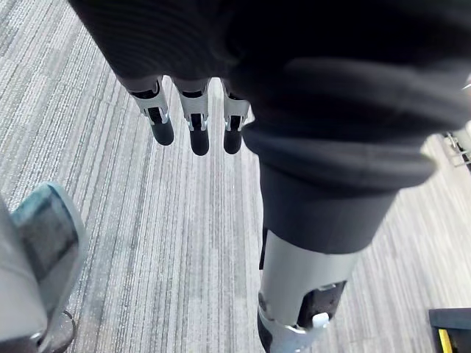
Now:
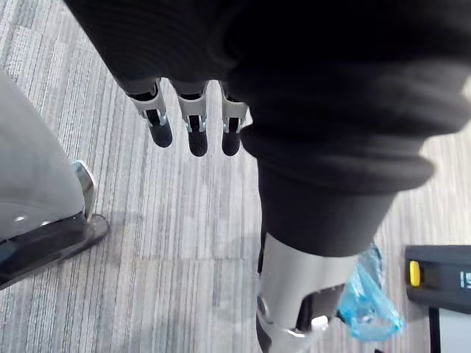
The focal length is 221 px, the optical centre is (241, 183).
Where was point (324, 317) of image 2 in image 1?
on the gripper
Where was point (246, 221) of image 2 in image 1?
hidden
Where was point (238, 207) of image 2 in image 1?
hidden
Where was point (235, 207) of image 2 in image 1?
hidden
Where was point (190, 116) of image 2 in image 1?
on the gripper
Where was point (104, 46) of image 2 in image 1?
on the gripper
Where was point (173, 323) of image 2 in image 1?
out of view
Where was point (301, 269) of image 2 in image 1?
moved
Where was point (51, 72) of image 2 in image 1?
[24, 103]
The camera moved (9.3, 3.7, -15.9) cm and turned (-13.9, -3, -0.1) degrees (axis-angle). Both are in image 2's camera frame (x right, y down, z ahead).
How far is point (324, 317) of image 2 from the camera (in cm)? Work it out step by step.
Match in image 1: it moves with the camera, so can't triangulate
Depth by eye ≈ 8.7 cm
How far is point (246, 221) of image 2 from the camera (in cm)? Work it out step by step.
Match in image 1: hidden, so can't triangulate
Depth by eye ≈ 64.5 cm
